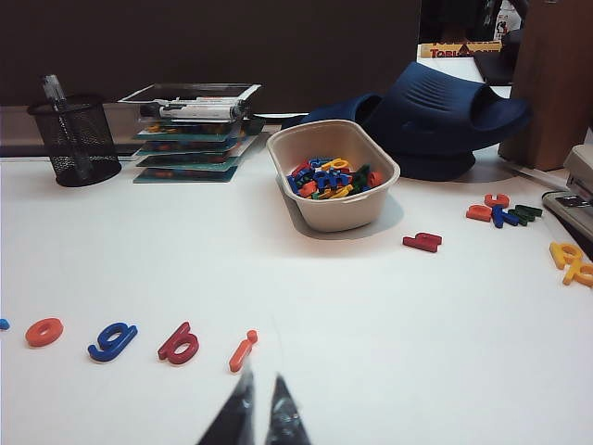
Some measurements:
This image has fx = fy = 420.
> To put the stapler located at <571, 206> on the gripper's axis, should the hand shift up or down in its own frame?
down
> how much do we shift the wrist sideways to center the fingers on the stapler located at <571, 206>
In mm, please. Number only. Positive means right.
+267
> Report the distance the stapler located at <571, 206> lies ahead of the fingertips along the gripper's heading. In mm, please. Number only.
305
